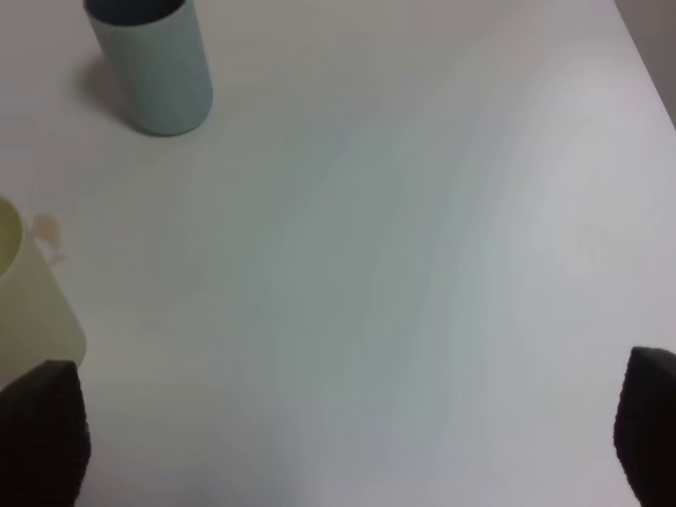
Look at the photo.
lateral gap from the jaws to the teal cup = 0.119 m left
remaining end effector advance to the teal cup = 0.325 m
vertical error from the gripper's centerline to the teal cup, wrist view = 0.032 m up
